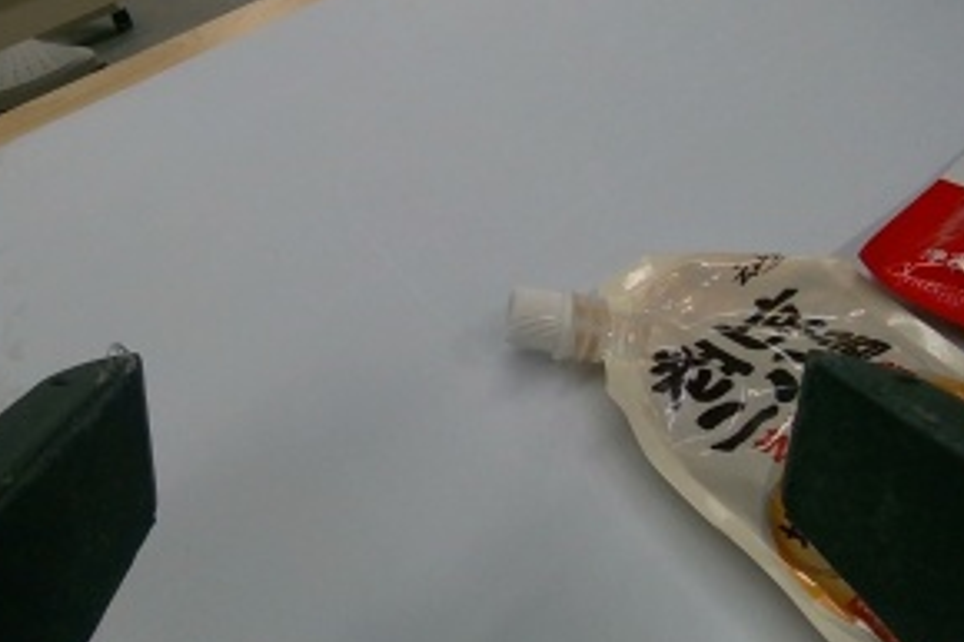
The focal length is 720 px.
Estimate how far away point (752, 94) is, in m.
0.291
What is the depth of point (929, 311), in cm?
20.1
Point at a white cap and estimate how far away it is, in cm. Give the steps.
Pixel: (543, 307)
Endpoints: (510, 322), (570, 322)
Span in pixels = 570 − 510 = 60 px
Actual span ≈ 1.7 cm
Distance = focal length × actual span ÷ span in pixels = 720 × 1.7 ÷ 60 = 20.4 cm
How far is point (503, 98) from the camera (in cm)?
32.0
